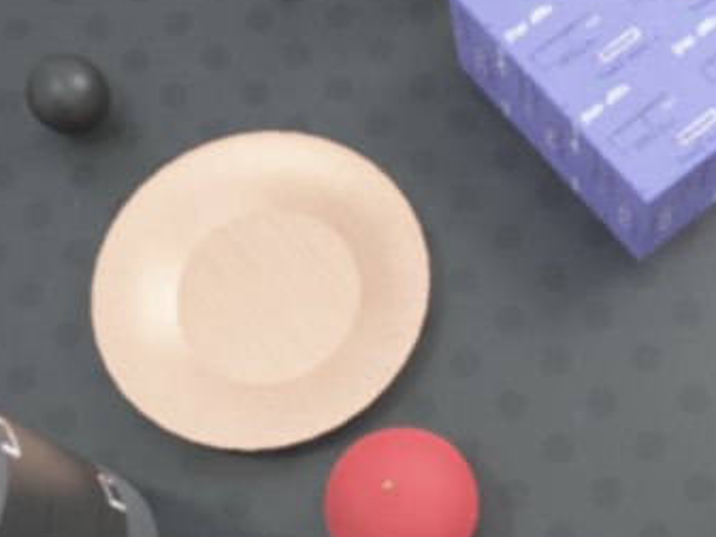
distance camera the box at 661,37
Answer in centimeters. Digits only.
54.4
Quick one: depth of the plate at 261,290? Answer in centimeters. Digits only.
59.9
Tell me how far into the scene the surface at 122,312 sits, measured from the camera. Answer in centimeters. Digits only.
59.6
